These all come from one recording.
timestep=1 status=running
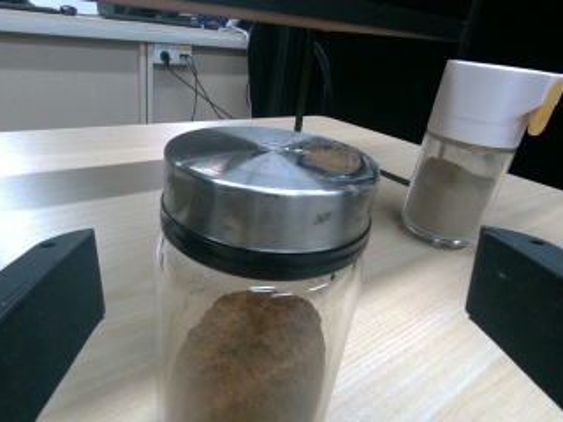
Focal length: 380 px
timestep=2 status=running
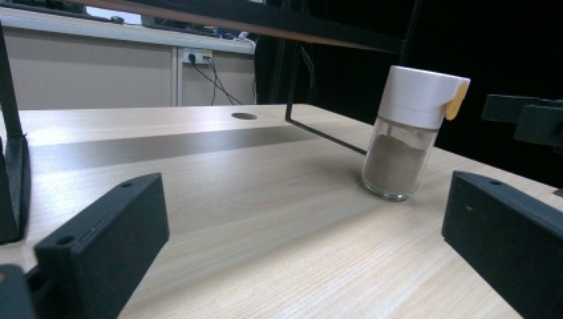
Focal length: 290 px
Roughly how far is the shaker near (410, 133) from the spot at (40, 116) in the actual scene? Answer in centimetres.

51 cm.

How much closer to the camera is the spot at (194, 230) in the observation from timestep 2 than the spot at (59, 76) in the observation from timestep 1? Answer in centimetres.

123 cm.

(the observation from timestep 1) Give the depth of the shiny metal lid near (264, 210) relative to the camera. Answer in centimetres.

10 cm.

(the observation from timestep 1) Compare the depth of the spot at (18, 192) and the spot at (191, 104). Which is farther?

The spot at (191, 104).

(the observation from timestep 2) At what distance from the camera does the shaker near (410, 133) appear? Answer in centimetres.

28 cm.

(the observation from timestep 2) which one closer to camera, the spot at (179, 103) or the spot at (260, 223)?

The spot at (260, 223).

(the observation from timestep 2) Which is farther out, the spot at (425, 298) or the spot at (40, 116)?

The spot at (40, 116).

